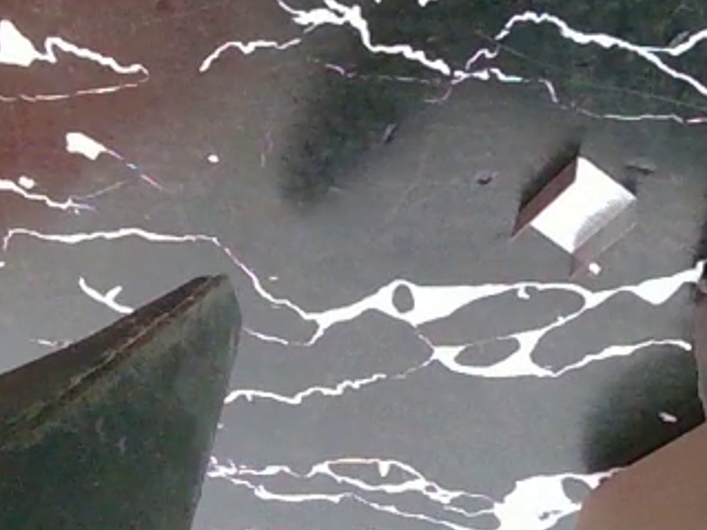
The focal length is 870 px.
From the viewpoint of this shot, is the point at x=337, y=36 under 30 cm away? Yep.
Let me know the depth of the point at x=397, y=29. 13.2 cm.
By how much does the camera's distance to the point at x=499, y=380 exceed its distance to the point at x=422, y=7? 4.6 cm.
